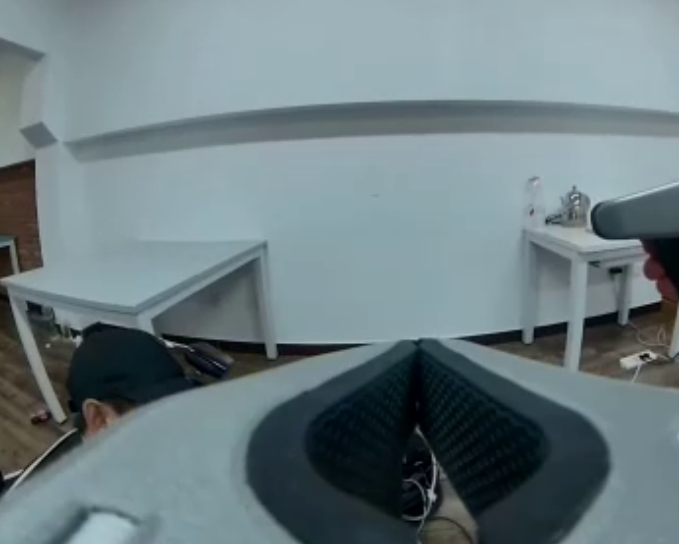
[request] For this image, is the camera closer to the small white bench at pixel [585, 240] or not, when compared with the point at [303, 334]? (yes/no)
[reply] Yes.
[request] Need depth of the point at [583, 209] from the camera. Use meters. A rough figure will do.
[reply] 1.28 m.
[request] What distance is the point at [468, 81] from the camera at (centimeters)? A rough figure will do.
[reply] 122 cm.
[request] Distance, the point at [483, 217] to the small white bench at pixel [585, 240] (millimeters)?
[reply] 618 mm.
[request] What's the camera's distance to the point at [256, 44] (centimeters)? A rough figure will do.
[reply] 138 cm.
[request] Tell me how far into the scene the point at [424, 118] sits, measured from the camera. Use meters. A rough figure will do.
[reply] 1.45 m.
